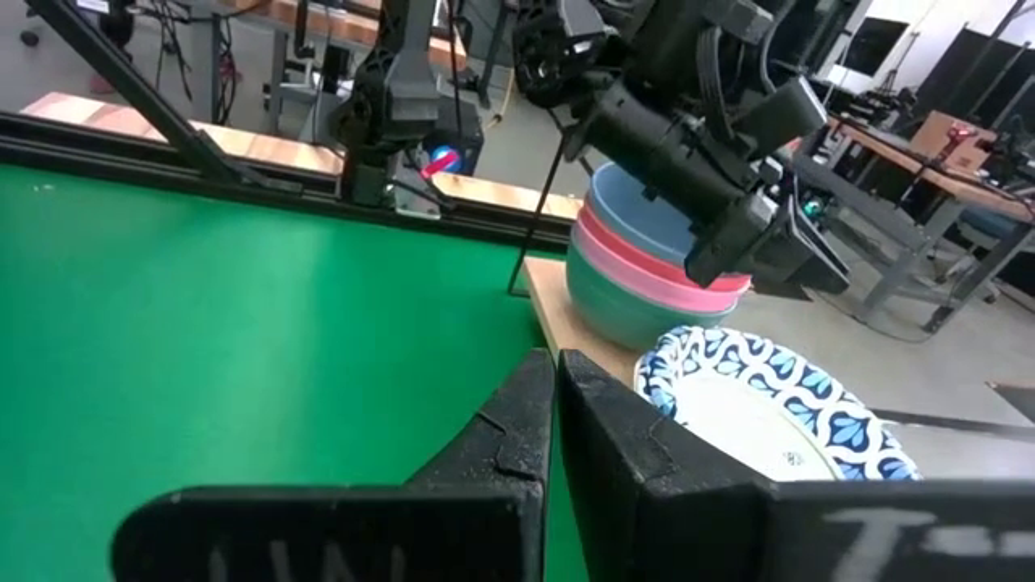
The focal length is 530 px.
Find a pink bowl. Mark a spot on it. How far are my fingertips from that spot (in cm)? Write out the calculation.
Where the fingertips would meet: pixel (566, 383), depth ≈ 10.9 cm
Pink bowl: pixel (684, 298), depth ≈ 37.8 cm
Forward = object depth - fingertip depth = 37.8 - 10.9 = 26.9 cm
Right of the fingertips ≈ 11.1 cm
Down from the fingertips ≈ -1.5 cm
Straight-line distance = √(forward² + right² + down²) = √(26.9² + 11.1² + (-1.5)²) = 29.1 cm
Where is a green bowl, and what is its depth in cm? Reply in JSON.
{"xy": [623, 316], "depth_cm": 40.4}
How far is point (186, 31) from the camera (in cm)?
164.7
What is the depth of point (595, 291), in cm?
41.1
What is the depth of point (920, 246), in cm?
260.7
